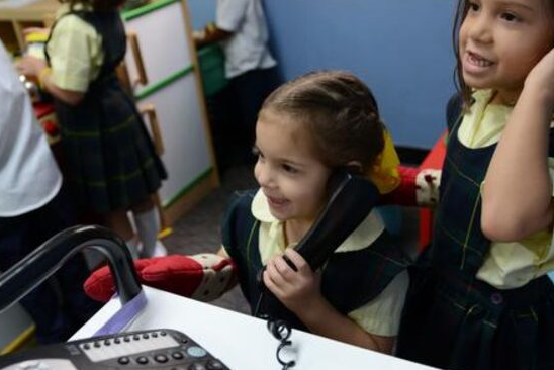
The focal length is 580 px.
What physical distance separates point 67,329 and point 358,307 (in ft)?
3.78

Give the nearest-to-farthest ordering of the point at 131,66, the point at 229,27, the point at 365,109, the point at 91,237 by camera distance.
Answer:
1. the point at 91,237
2. the point at 365,109
3. the point at 131,66
4. the point at 229,27

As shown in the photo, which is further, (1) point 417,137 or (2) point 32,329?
(1) point 417,137

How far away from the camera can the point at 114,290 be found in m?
0.68

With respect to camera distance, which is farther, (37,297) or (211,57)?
(211,57)

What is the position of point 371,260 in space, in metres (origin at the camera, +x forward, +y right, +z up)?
(0.74, 0.12, -0.10)

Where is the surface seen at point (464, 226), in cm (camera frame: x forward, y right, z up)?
(73, 24, -5)

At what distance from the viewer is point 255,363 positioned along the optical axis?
1.88 feet

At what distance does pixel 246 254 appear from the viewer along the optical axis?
85 centimetres

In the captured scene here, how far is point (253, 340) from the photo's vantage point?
1.98 feet

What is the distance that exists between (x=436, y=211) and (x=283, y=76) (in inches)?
82.0

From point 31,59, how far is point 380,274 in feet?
4.52

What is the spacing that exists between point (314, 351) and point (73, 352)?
0.23m

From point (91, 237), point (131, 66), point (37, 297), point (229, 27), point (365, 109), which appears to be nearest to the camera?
point (91, 237)

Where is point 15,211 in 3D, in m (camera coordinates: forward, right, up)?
(1.47, -0.66, -0.07)

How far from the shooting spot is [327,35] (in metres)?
2.60

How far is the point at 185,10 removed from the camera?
220 centimetres

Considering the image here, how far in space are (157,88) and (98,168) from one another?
532mm

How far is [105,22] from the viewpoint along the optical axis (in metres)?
1.60

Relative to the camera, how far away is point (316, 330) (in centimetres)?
72

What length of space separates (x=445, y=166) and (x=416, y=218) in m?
1.50

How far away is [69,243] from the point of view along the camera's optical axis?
1.77ft

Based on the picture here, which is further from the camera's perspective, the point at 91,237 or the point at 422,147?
the point at 422,147
